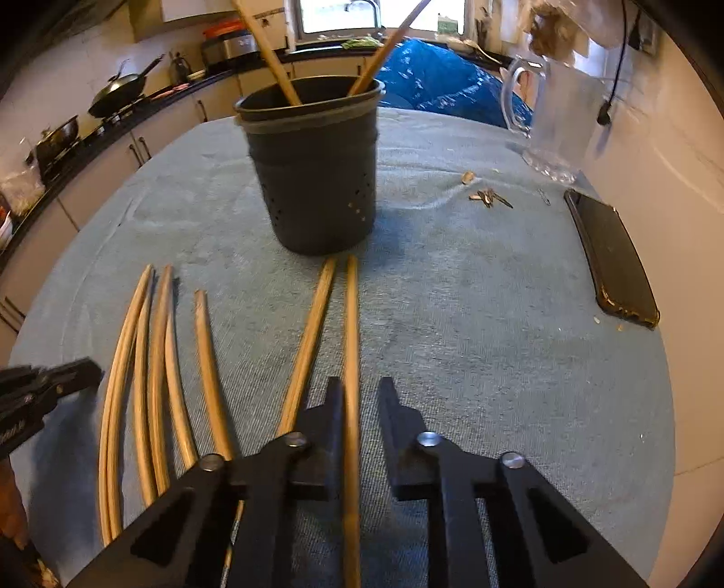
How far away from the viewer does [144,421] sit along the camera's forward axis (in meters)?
0.114

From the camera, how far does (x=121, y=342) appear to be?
0.140 metres

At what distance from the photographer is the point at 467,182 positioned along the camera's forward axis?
0.223m

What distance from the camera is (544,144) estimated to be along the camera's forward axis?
0.228 m

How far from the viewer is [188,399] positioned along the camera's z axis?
12.7cm

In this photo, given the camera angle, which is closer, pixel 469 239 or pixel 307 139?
pixel 307 139

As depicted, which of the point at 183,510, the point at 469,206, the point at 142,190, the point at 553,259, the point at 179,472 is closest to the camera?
the point at 183,510

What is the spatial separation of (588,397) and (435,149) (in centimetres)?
28.1

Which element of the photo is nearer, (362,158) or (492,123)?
(362,158)

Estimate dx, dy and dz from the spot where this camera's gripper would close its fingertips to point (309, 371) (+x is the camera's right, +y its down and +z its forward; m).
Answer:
(-0.025, -0.007, 0.006)

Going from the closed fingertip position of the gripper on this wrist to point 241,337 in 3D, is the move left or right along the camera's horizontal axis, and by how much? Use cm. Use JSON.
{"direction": "left", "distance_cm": 6.6}

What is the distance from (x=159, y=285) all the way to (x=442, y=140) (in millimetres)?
332

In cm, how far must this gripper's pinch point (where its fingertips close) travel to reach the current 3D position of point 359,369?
1.0

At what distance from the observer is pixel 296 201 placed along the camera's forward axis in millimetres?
142

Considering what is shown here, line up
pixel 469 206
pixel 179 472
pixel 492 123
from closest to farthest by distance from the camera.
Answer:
pixel 179 472 < pixel 469 206 < pixel 492 123

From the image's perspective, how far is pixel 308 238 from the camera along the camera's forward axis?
0.166 metres

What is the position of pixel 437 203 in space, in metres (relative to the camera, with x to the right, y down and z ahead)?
(0.065, -0.088, 0.205)

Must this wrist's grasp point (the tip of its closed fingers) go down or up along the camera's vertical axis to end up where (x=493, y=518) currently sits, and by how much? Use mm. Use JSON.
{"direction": "down", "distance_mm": 23}

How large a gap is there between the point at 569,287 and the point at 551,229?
6.5 centimetres

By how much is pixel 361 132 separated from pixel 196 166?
28.5 centimetres

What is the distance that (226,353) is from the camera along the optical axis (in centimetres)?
14.2

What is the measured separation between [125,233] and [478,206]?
0.360 meters

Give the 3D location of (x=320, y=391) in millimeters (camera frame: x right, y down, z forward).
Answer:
(-18, 38, 130)

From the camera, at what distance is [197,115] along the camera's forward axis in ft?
2.972

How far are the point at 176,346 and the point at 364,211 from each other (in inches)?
5.70

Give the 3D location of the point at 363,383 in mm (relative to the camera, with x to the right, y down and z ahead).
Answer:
(3, 34, 131)

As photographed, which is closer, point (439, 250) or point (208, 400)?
point (208, 400)
